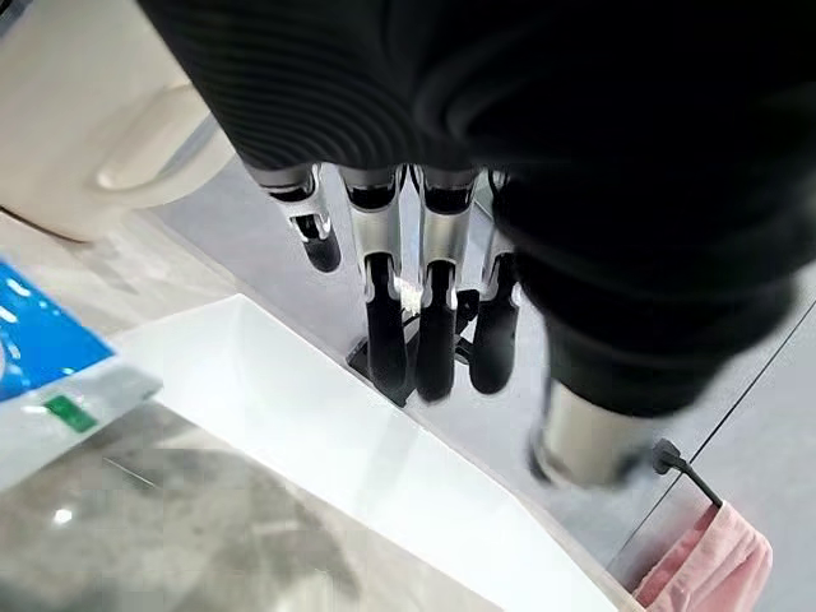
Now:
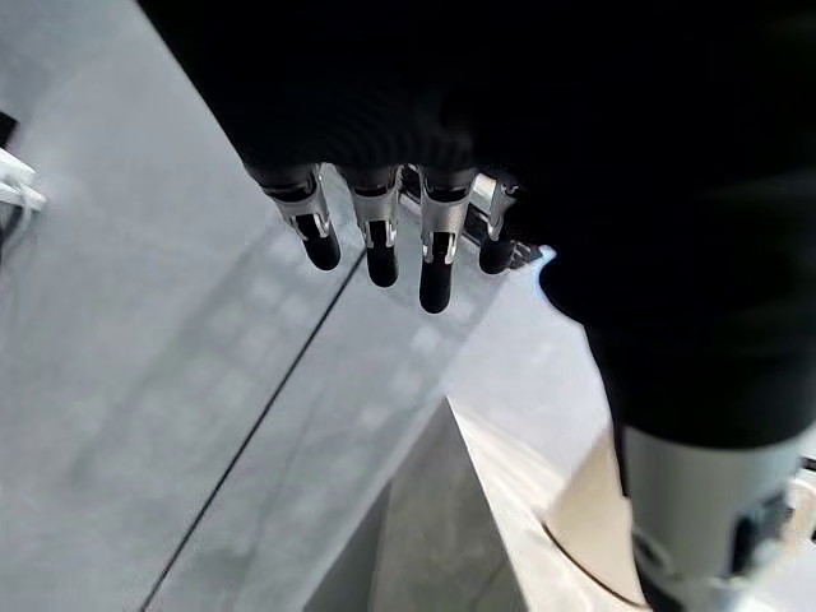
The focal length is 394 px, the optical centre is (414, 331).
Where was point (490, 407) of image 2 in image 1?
[210, 229]
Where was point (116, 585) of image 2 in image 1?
out of view
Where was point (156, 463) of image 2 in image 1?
out of view
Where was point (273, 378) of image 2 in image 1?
out of view
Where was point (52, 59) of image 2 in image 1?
out of view
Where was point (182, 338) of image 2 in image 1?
out of view
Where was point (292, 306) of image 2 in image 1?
out of view
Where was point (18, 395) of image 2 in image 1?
out of view
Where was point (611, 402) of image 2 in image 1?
on the gripper
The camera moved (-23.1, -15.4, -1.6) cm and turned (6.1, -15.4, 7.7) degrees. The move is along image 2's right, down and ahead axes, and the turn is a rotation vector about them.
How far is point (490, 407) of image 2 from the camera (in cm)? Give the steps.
Match in image 1: (210, 229)
Lens distortion: small
Corrected for the turn = (210, 229) rotated by (-6.1, 15.4, -7.7) degrees = (325, 299)
Disparity in x = 325 - 490 = -165 px
Pixels from centre = 325 - 414 = -89 px
Depth = (focal length · move right - pixels from centre · move ahead) / disparity = (394 · (-23.1) - (-89) · (-1.6)) / (-165) = (-9101.4 - 142.4) / (-165) = -9243.8 / (-165) = 56.0 cm
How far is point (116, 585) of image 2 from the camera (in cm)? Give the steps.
Match in image 1: out of view, so can't triangulate
Estimated depth ≈ 53.4 cm
